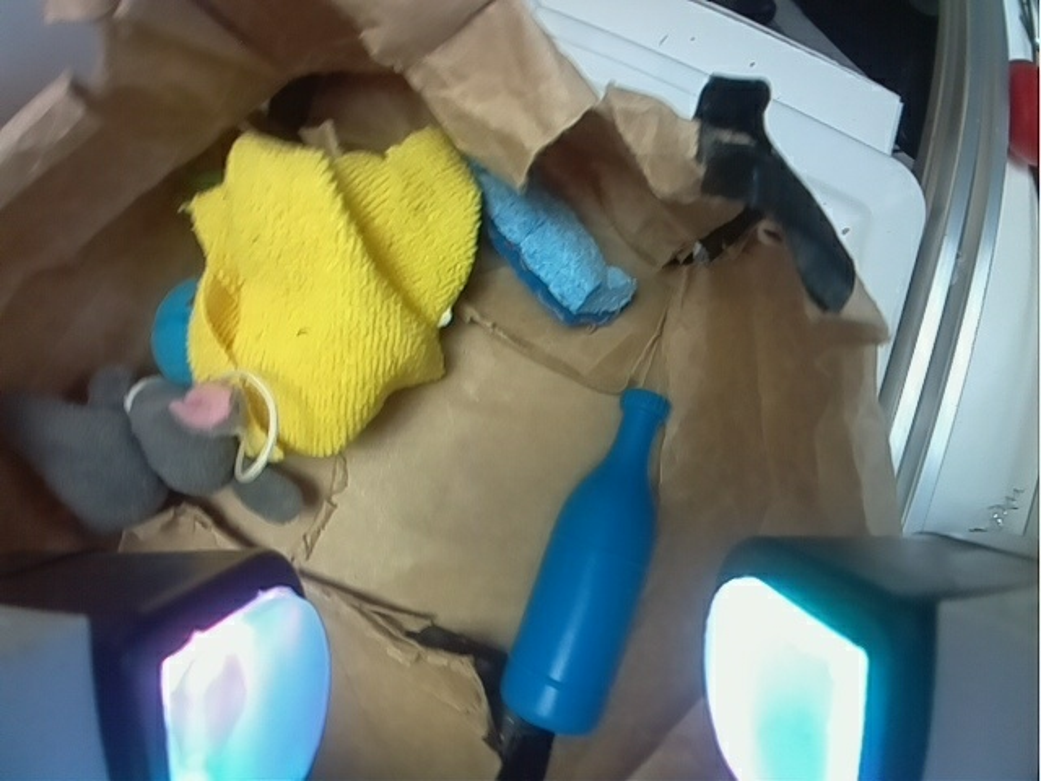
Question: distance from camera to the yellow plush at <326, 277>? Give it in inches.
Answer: roughly 5.5 inches

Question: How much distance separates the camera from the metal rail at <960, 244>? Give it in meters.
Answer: roughly 0.208 meters

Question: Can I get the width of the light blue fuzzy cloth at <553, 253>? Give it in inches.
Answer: roughly 1.1 inches

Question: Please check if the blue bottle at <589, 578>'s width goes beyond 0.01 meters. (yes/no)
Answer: yes

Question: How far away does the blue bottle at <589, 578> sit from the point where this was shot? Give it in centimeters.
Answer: roughly 16.4 centimeters

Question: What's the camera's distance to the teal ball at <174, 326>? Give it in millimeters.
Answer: roughly 155 millimeters

